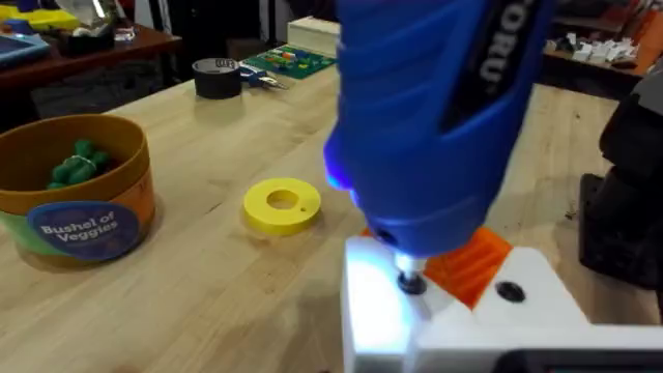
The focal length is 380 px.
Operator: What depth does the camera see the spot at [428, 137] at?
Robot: 96 mm.
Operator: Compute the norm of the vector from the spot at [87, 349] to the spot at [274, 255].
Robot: 170 mm.
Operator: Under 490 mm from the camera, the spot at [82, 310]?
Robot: Yes.
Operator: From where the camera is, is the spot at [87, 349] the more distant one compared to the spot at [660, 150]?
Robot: No.
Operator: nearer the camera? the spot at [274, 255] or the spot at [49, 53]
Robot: The spot at [274, 255].
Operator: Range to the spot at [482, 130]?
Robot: 97 mm.
